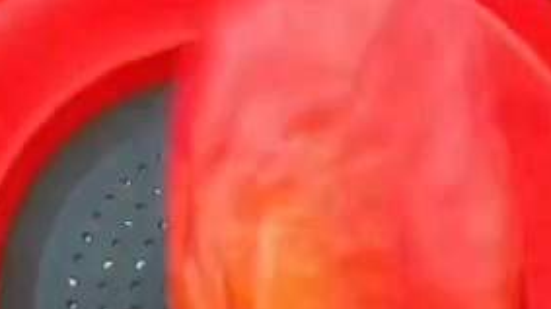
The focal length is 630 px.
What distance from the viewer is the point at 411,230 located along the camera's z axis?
10.0cm

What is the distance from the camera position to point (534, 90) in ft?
0.541

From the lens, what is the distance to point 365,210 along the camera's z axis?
99 mm

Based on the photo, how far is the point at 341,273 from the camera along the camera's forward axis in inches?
3.73

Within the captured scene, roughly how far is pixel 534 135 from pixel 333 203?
0.293 feet

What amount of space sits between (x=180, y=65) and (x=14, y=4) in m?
0.047

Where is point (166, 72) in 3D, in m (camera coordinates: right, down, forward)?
(-0.030, -0.022, 0.177)

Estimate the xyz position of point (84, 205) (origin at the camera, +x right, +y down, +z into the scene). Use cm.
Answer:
(-5.3, 1.4, 17.3)

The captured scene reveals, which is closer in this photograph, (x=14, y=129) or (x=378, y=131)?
(x=378, y=131)

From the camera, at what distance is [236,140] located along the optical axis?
0.104 meters

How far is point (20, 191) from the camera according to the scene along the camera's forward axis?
0.517 ft

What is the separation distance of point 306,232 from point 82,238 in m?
0.094

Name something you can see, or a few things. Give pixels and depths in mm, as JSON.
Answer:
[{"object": "elongated red-orange-yellow fruit", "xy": [345, 265], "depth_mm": 95}]

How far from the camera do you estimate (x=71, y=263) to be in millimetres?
167

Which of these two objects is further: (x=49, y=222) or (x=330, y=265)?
(x=49, y=222)

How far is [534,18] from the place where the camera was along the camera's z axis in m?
0.160
